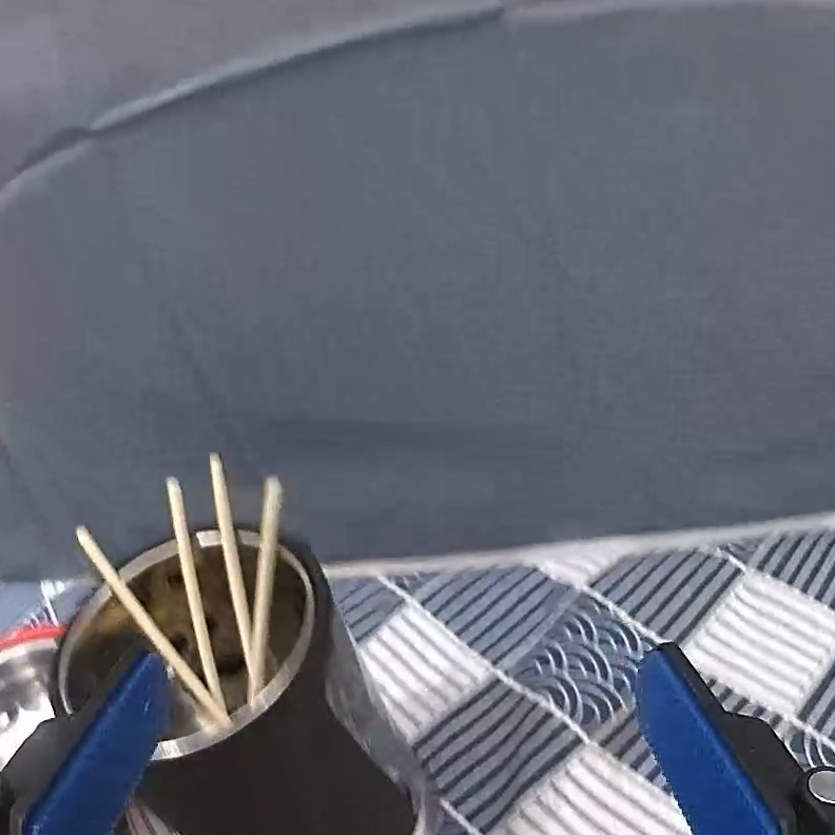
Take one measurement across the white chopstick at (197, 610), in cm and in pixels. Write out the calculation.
True size ≈ 9.0 cm
Endpoints: (171, 477), (216, 703)
Apparent size = √((216 - 171)² + (703 - 477)²) = 230 px
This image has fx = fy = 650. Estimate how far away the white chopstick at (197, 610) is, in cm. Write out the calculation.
Distance from the camera = focal length · true size / apparent size = 650 · 9.0 / 230 = 25.4 cm
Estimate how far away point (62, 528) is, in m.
0.477
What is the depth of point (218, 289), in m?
0.326
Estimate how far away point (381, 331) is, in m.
0.329
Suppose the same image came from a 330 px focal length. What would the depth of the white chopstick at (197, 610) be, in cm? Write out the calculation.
Distance from the camera = focal length · true size / apparent size = 330 · 9.0 / 230 = 12.9 cm
